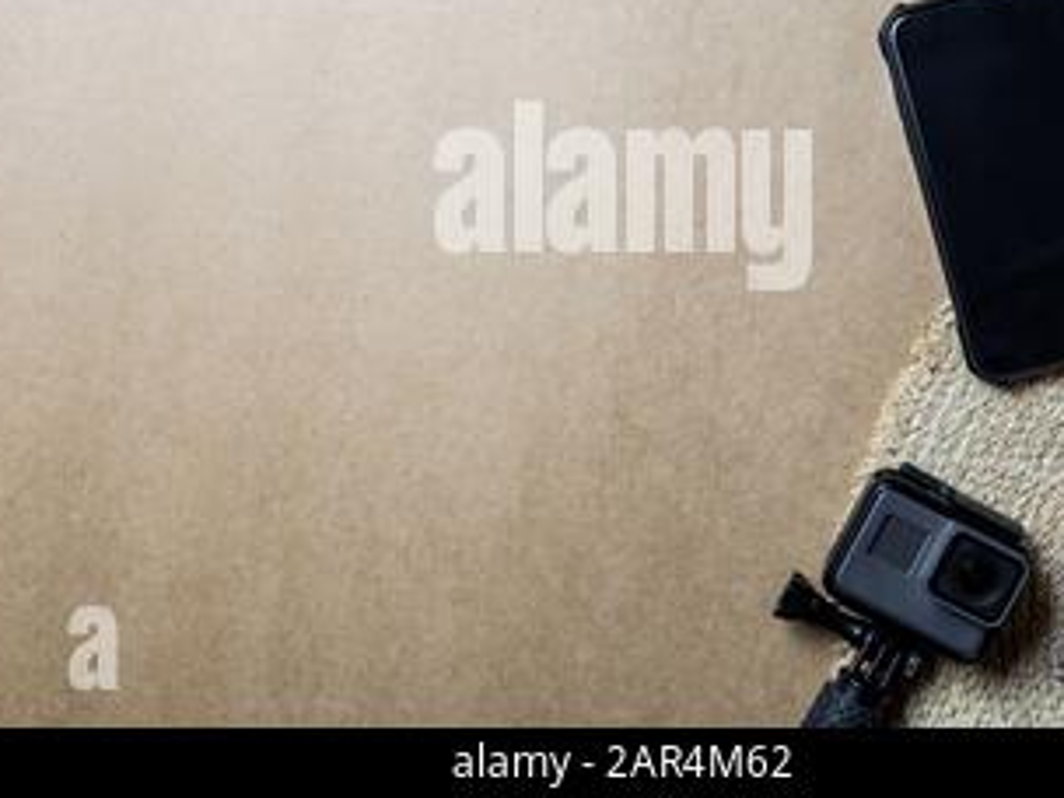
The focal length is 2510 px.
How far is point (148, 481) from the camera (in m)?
0.94
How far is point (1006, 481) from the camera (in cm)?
91.7
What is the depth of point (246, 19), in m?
0.95
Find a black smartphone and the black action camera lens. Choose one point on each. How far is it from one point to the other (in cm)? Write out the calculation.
Black smartphone: at (1020, 180), depth ≈ 91.5 cm
Black action camera lens: at (978, 579), depth ≈ 89.0 cm
Difference across the image ≈ 14.3 cm
Depth difference = 91.5 − 89.0 = 2.5 cm
Total distance = √(difference across the image² + depth difference²) = √(14.3² + 2.5²) = 14.5 cm
